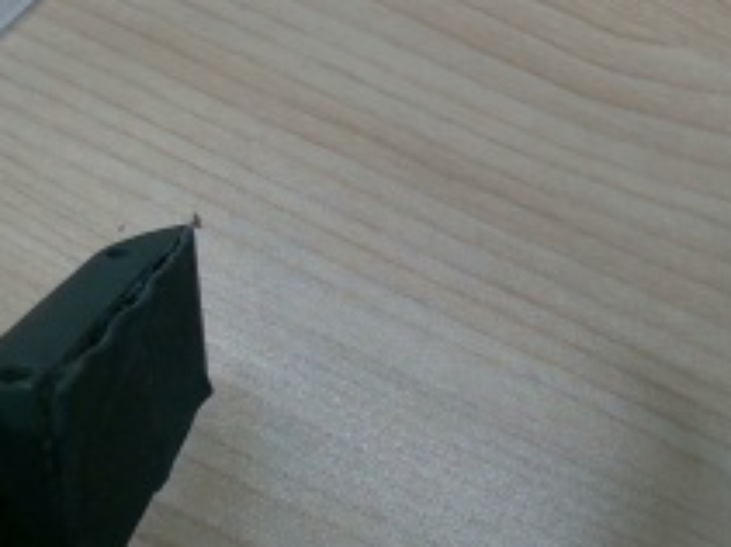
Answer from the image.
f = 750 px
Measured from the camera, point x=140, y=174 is 129 millimetres away.
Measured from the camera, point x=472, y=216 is 128 millimetres away.
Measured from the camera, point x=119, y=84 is 137 millimetres away.
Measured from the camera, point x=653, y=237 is 128 millimetres away.
